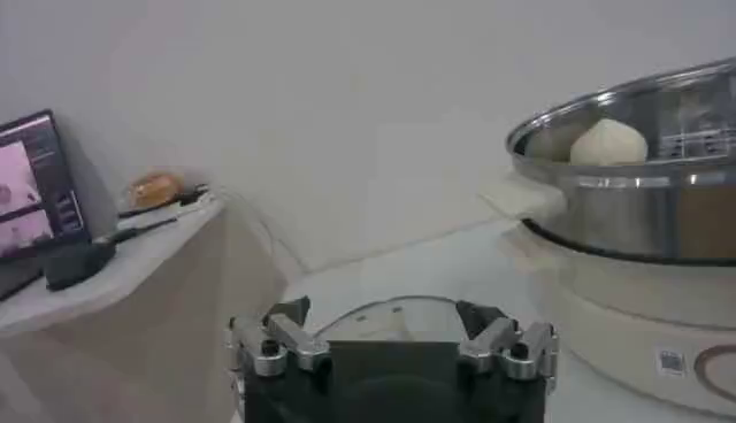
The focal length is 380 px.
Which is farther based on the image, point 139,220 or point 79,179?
point 79,179

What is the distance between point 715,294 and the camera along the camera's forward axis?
9.94 inches

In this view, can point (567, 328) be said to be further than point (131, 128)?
No

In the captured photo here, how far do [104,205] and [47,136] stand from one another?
0.501ft

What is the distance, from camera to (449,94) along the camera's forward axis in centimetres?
65.0

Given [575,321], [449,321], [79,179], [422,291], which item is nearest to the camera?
[575,321]

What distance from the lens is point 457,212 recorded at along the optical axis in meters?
0.716

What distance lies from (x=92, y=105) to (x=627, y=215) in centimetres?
84.2

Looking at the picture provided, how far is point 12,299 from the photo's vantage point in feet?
1.679

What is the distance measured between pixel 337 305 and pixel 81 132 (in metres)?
0.587

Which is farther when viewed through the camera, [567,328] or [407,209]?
[407,209]

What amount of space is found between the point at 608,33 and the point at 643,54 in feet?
0.224

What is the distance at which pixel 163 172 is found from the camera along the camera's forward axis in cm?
72.7

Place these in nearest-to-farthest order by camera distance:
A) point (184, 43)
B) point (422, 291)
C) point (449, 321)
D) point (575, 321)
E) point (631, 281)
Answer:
point (631, 281)
point (575, 321)
point (449, 321)
point (422, 291)
point (184, 43)

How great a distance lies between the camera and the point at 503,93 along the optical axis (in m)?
0.644

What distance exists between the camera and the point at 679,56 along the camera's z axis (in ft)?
2.001

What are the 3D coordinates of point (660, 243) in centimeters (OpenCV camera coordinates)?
(19.6, 1.8, 25.3)

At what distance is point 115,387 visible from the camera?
88.1 centimetres

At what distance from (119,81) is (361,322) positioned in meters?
0.608

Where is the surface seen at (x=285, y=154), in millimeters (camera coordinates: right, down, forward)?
(-154, -114, 701)

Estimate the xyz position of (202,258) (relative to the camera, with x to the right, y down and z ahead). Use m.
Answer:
(-0.339, 0.085, 0.773)

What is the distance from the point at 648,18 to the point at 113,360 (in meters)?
1.236

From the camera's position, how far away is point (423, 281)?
61.7cm
